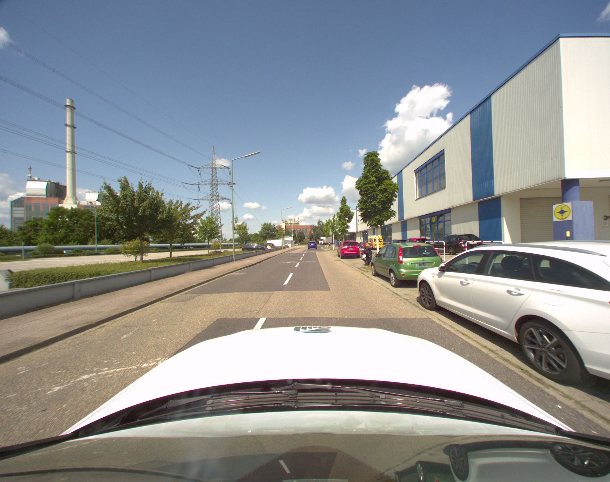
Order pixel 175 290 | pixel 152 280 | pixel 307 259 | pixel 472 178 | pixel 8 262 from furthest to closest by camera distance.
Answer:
pixel 8 262, pixel 307 259, pixel 472 178, pixel 152 280, pixel 175 290

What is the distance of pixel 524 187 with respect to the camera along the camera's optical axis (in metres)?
12.5

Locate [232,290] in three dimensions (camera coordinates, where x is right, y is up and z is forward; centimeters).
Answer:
(-256, -167, 758)

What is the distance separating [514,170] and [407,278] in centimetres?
1157

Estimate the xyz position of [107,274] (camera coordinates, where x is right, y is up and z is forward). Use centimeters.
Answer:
(-725, -123, 819)

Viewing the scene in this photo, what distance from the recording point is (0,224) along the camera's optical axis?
166 feet

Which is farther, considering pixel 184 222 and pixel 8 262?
pixel 8 262

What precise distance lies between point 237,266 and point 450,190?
721 inches

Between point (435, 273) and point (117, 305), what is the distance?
25.3ft

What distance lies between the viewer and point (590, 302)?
2.20 m

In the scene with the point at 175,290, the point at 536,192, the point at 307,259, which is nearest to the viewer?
the point at 175,290

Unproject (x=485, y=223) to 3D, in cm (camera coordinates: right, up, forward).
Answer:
(1226, 109, 1587)

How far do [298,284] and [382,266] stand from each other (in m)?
3.32

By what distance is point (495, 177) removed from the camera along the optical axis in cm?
1445

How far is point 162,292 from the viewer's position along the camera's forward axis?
23.9 ft

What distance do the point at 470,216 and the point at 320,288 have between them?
621 inches

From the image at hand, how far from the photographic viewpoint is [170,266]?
10753 millimetres

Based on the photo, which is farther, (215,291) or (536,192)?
(536,192)

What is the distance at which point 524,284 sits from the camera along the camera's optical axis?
284cm

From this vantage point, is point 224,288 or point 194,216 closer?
point 224,288

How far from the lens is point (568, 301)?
2363 mm

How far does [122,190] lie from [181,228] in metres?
6.41

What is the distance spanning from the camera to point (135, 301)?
20.4 ft
